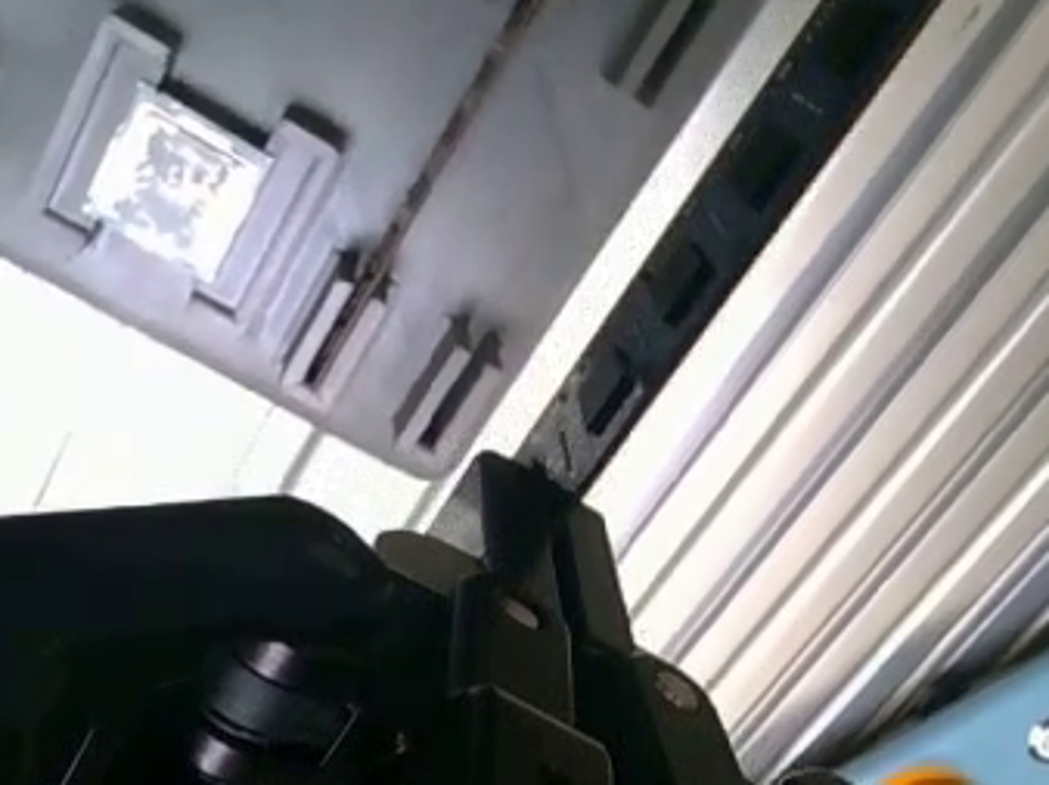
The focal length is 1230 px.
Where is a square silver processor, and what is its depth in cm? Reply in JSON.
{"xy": [175, 190], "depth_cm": 31.3}
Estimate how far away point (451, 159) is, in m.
0.322
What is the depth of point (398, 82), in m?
0.313
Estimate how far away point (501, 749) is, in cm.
9.0
